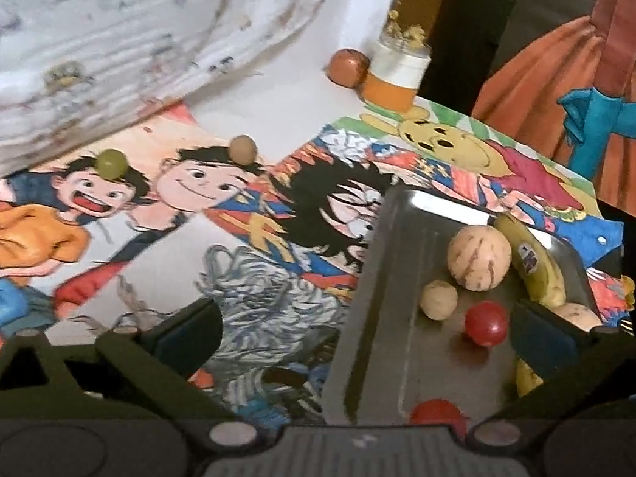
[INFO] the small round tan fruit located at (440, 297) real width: 3 cm
